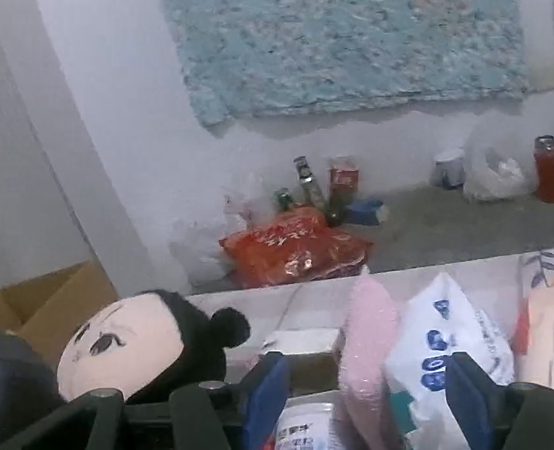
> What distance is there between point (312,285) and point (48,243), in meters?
~1.381 meters
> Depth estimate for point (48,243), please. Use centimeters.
~160.1 centimeters
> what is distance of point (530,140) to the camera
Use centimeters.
~146.6 centimeters
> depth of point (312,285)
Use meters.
~0.501 meters
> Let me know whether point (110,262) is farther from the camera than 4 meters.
no
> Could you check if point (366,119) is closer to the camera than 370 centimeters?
yes
